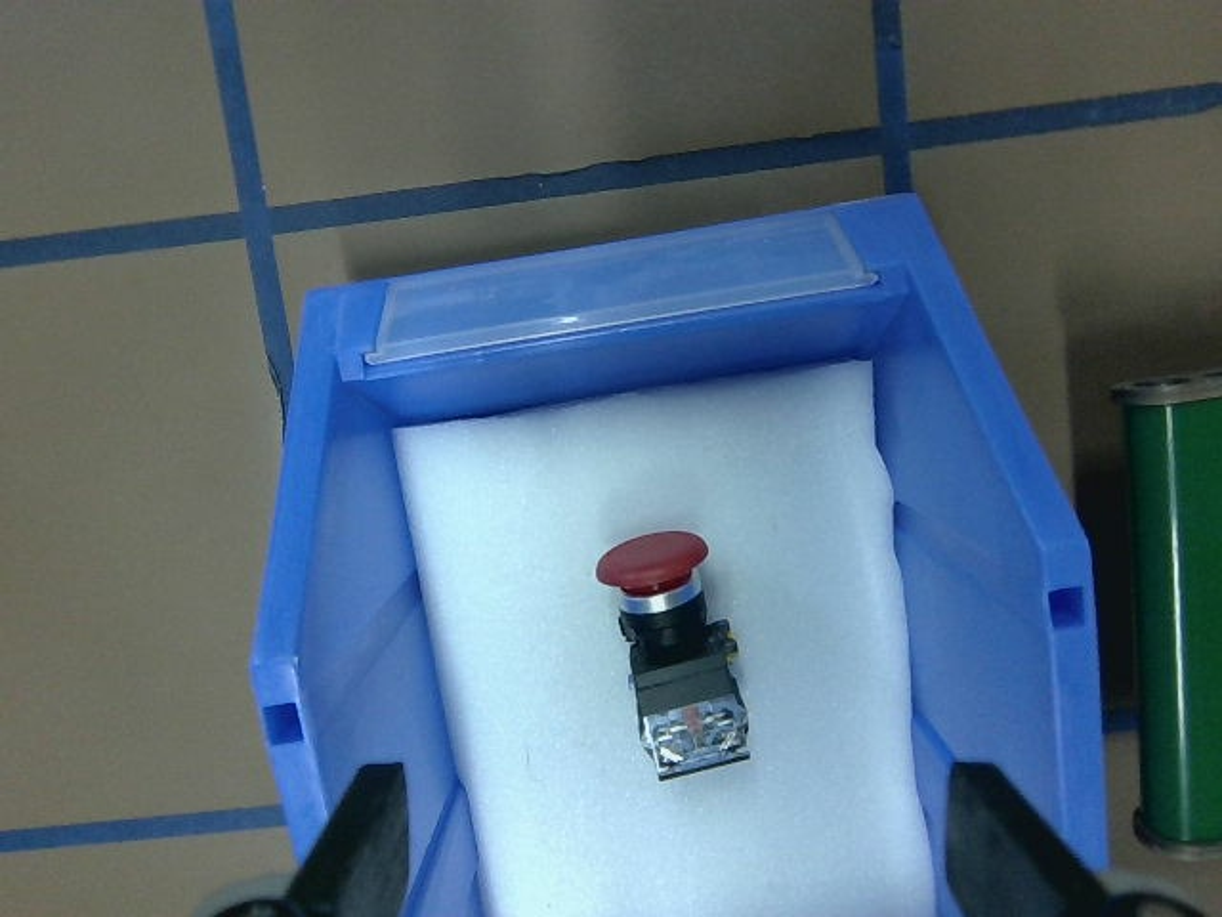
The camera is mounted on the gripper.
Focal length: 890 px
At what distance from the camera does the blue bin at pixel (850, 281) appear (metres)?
0.267 metres or so.

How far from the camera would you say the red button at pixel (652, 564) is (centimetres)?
Close to 28.4 centimetres.

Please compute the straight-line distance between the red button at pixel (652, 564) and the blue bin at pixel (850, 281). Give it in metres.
Roughly 0.107 metres in a straight line.

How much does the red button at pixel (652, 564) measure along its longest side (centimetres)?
I'd guess 3.7 centimetres.

